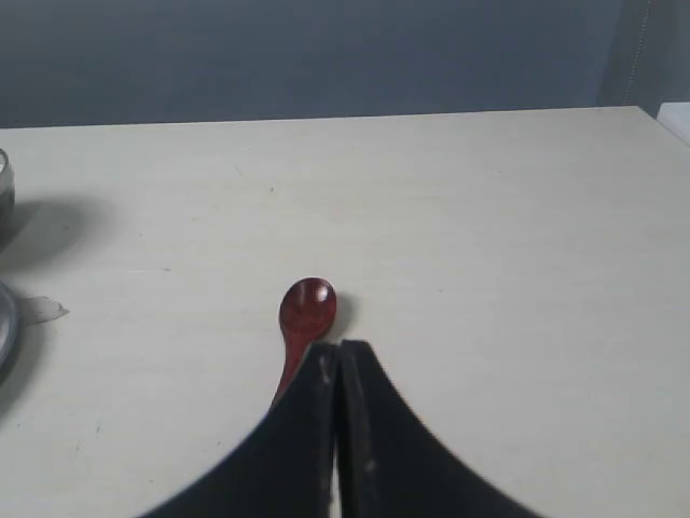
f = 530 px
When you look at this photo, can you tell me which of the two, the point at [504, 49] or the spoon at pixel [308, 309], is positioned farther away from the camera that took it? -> The point at [504, 49].
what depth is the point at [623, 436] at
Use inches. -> 11.6 inches.
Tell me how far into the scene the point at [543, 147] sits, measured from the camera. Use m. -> 0.579 metres.
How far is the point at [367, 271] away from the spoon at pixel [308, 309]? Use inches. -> 2.9 inches.
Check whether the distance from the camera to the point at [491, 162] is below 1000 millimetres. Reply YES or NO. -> YES.
